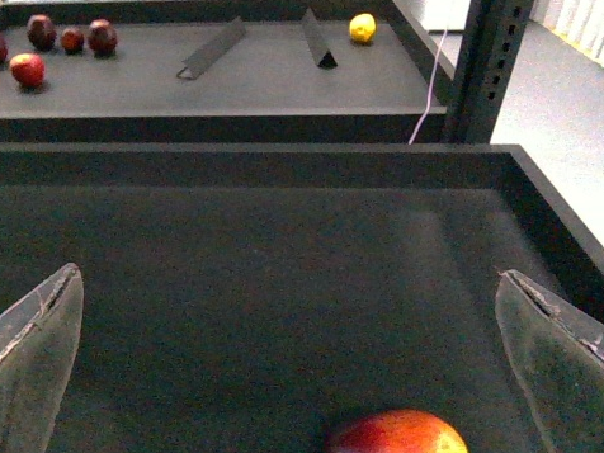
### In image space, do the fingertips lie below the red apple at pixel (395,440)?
No.

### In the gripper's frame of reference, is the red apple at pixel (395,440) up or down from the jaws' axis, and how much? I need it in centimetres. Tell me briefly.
It's 31.3 cm down.

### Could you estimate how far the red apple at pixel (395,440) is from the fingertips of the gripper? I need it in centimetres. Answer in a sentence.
From the fingertips, the distance to the red apple at pixel (395,440) comes to 36.9 cm.

